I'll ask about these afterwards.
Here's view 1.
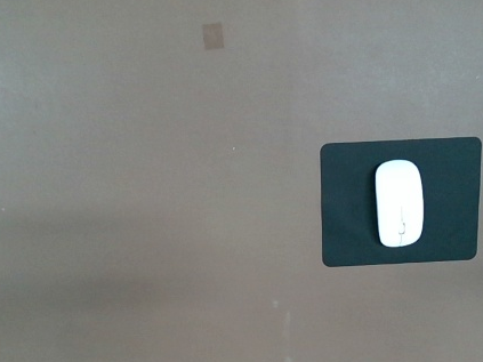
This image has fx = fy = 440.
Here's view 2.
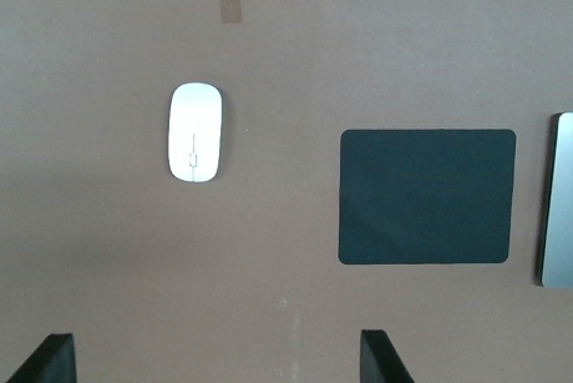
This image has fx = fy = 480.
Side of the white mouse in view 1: right.
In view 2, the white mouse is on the left.
